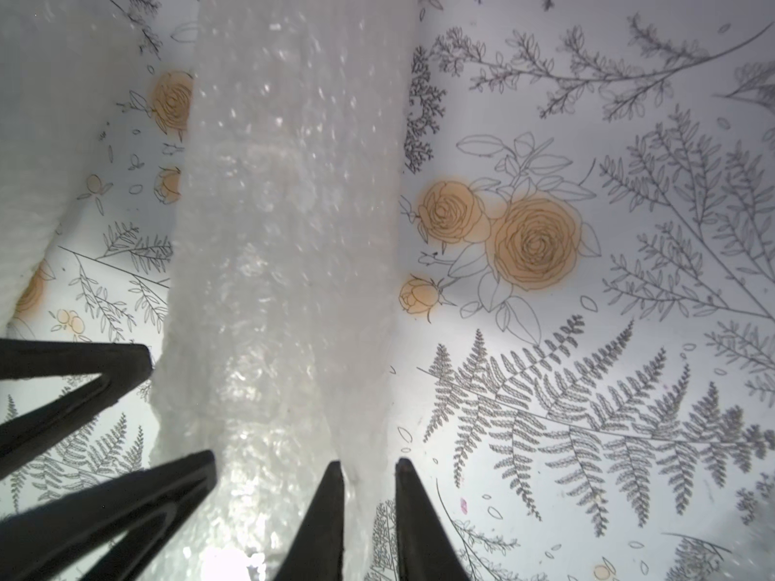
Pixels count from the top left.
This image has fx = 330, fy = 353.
Gripper needs to go left or right to reach the bubble wrap located at column 10, row 71? Reply in plain English.
Left, as far as I can tell.
Along the approach direction, how far must the gripper still advance to reach the bubble wrap located at column 10, row 71? Roughly is fine. Reply in plain English.
8 centimeters.
on the wrist cam picture how far up or down is the bubble wrap located at column 10, row 71 from where the fingers aim
Roughly is fine. Reply in plain English.
Estimate: 10 centimeters up.
